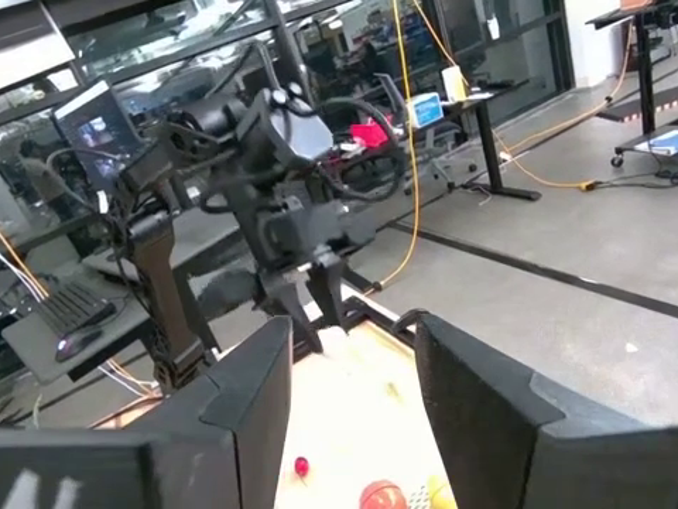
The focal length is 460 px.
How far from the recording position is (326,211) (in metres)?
0.457

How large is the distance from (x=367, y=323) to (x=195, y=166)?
55.5cm

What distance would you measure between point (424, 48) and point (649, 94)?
178.7 cm

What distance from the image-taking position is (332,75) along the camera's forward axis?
3.862 metres

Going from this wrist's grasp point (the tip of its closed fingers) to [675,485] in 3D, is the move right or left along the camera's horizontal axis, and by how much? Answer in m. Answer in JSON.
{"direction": "right", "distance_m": 0.023}

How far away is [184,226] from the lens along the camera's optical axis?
5.156 feet

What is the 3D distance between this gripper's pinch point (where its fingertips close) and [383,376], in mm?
696

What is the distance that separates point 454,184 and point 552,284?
1.744 meters

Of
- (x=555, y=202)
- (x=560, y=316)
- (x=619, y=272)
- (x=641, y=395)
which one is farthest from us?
(x=555, y=202)

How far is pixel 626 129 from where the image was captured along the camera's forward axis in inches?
150.79

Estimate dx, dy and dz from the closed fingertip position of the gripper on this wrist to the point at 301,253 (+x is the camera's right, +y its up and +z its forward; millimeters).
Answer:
(-41, 20, 326)

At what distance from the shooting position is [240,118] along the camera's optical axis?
44.8 cm

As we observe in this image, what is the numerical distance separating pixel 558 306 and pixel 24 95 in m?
3.670

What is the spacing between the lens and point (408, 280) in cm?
282.0

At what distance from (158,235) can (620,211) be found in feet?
9.362

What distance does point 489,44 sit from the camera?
477.3 cm

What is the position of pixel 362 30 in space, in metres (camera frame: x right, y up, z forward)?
(0.194, 1.907, 3.911)

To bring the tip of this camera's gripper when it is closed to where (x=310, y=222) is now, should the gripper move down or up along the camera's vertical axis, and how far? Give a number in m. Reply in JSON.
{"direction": "up", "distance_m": 0.050}

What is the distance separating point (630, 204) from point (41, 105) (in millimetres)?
3984

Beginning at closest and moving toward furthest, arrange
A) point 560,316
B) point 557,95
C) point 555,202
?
point 560,316
point 555,202
point 557,95

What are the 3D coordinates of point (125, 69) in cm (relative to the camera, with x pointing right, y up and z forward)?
(-162.9, 140.2, 339.5)

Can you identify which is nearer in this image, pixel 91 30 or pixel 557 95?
pixel 91 30

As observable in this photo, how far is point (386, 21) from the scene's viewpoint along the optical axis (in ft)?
13.018

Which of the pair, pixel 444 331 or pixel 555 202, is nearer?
pixel 444 331

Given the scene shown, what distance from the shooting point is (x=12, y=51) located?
2.970 meters

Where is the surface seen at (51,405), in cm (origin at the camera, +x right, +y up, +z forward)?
(-183.8, -96.1, 281.7)

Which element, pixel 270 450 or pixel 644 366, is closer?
pixel 270 450
